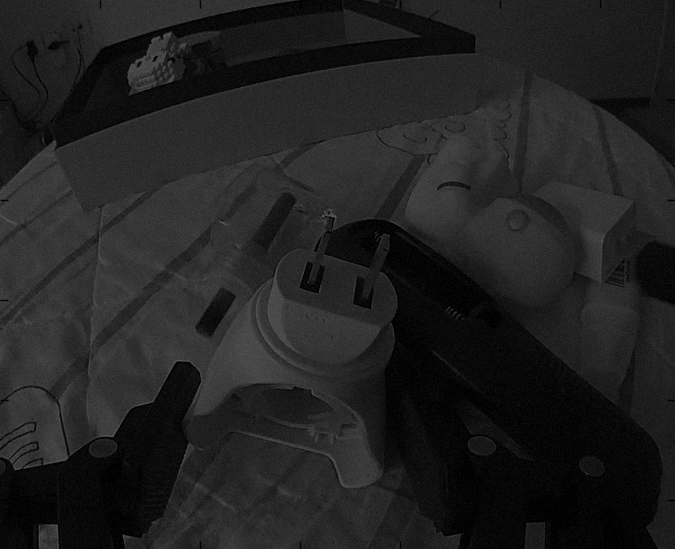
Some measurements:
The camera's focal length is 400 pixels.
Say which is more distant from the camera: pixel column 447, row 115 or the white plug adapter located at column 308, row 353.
pixel column 447, row 115
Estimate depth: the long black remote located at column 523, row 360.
4.1 inches
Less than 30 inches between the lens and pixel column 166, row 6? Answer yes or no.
no
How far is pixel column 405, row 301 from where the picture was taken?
4.6 inches
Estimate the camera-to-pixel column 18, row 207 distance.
8.2 inches
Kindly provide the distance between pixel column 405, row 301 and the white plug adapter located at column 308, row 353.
1.7 inches
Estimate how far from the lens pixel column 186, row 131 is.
7.8 inches
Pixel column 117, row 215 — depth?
7.6 inches
